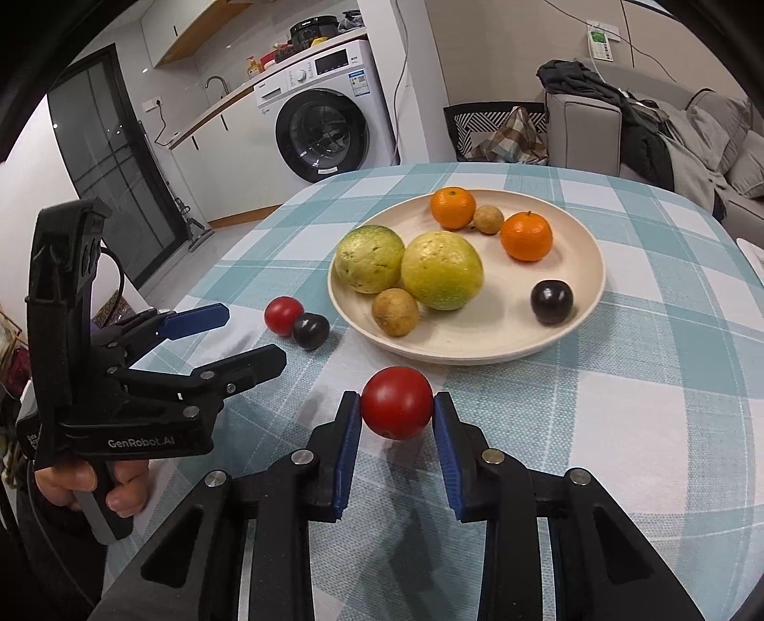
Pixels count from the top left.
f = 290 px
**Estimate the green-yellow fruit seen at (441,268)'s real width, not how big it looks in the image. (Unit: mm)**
47 mm

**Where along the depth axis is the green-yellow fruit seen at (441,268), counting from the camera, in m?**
0.154 m

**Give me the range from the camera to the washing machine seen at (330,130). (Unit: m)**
1.236 m

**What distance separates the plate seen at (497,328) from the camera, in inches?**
6.6 in

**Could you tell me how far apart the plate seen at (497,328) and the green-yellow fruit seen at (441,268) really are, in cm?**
5.0 cm

